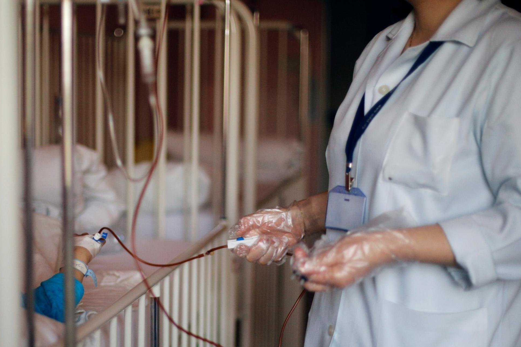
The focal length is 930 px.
Question: I'd like to know the distance between the vertical crib bar near (248,183) and the blue lanyard near (376,108). No need to be exact.
Answer: approx 1.2 m

Question: I'd like to know the distance between the clear plastic glove on right hand near (355,254) and the id badge near (345,209). No need to be exact.
Answer: approx 0.2 m

Question: Determine whether the id badge near (345,209) is narrower than 0.044 m.
Answer: No.

Question: Which is farther away in this picture, the id badge near (345,209) or the vertical crib bar near (248,183)?
Answer: That's the vertical crib bar.

Question: i need the depth for the clear plastic glove on right hand near (355,254)
No need to be exact.
Answer: That's 1.5 m.

Question: What is the depth value of the blue lanyard near (376,108)? No need to be exact.
Answer: Roughly 1.6 m.

